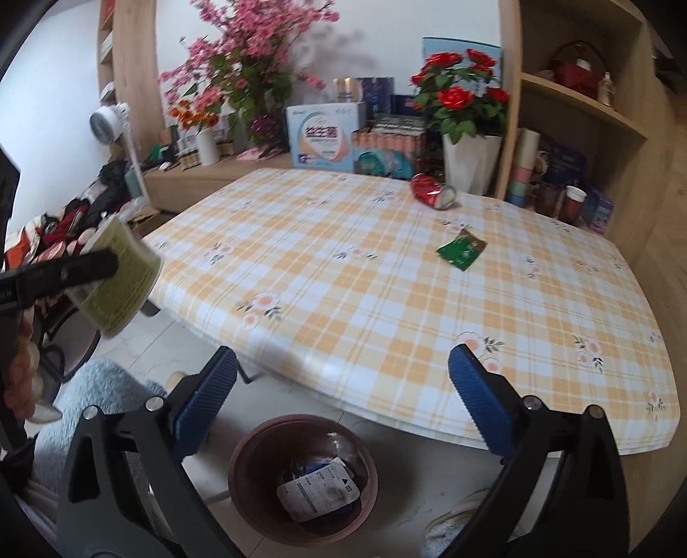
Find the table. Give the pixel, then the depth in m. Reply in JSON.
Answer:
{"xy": [344, 301], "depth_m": 0.346}

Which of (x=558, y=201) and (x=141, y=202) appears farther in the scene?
(x=141, y=202)

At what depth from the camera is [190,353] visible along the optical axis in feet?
2.750

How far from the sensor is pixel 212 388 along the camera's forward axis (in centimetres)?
8.6

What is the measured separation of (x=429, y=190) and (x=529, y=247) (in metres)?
0.243

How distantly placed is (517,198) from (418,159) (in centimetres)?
30.3

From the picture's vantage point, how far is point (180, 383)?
7.8 centimetres

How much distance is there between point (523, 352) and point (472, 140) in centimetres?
52.8

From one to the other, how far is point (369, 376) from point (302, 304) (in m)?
0.135

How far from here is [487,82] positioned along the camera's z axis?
1.674 feet

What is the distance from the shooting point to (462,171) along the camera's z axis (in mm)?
625

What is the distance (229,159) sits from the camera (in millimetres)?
1175

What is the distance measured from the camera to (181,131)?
4.340ft

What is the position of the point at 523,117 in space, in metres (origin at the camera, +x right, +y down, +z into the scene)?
(0.633, -0.557, 0.646)

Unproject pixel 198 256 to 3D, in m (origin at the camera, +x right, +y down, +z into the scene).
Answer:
(-0.274, -0.036, 0.445)

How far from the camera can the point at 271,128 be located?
1.037 metres

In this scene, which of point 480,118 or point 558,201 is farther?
point 558,201

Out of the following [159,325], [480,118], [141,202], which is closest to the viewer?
[480,118]
